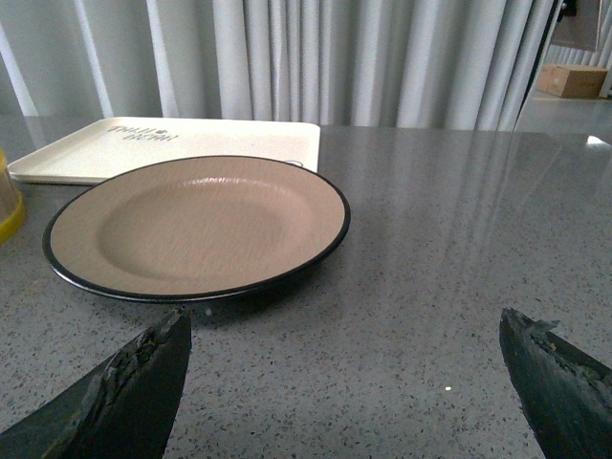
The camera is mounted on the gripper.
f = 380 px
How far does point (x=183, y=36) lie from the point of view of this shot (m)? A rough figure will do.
0.66 m
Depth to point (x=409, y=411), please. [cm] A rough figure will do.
21 cm
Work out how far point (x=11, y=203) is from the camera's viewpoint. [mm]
368 mm
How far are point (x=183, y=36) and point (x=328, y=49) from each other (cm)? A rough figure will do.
26 cm
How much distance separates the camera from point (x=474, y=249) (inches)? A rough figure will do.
14 in
